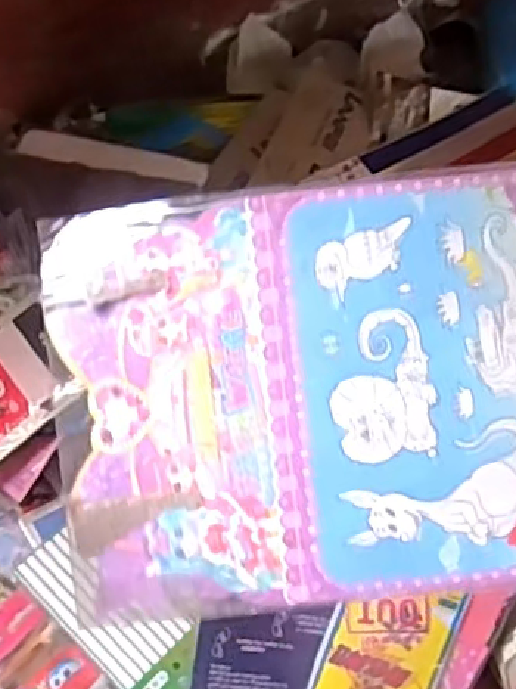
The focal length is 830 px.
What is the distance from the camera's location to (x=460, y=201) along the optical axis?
345mm

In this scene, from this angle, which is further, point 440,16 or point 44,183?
point 440,16

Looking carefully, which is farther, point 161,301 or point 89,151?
point 89,151

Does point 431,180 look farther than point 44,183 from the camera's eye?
No

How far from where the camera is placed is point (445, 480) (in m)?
0.335

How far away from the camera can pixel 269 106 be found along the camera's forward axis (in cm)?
86.1

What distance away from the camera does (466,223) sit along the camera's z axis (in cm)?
34.5

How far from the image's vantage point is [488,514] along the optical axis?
0.334m

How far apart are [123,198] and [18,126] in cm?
18.1

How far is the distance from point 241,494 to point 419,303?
0.108m

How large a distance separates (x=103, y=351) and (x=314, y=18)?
690 millimetres

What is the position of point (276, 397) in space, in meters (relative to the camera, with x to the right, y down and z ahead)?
(0.008, 0.022, 0.341)

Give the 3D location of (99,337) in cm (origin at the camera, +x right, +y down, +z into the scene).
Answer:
(-6.6, -0.3, 34.9)

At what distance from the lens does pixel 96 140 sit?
0.850 metres

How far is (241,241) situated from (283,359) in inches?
2.03

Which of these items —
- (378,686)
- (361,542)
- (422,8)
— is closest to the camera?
(361,542)

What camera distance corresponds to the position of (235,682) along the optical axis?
0.707 metres

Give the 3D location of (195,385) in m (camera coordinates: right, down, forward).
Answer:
(-0.026, 0.017, 0.345)

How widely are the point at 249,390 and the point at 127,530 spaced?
3.06 inches

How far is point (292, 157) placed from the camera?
2.663 feet

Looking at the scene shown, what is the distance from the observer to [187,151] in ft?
2.687

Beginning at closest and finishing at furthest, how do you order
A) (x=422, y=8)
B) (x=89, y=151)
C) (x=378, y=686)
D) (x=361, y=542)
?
(x=361, y=542) → (x=378, y=686) → (x=89, y=151) → (x=422, y=8)

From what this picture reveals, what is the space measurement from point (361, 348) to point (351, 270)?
32 mm
